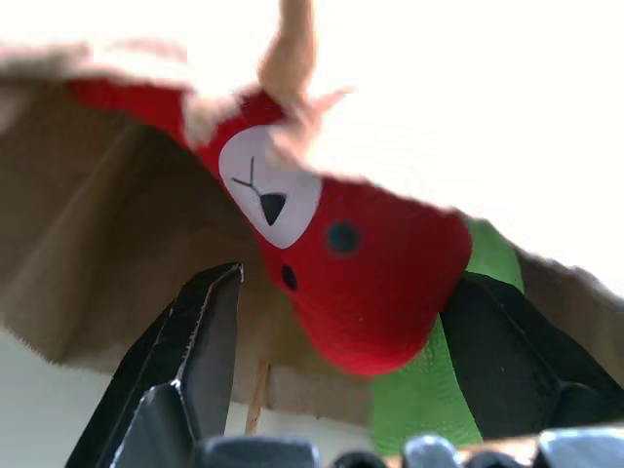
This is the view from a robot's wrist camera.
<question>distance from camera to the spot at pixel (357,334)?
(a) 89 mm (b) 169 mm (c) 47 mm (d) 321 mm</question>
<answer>(a) 89 mm</answer>
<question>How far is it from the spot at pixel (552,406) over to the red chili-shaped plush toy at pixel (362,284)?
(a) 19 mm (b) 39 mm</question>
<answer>(b) 39 mm</answer>
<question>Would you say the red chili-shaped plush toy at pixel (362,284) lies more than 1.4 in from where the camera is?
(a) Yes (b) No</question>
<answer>(a) Yes</answer>
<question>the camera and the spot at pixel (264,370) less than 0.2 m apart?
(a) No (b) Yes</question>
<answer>(b) Yes</answer>
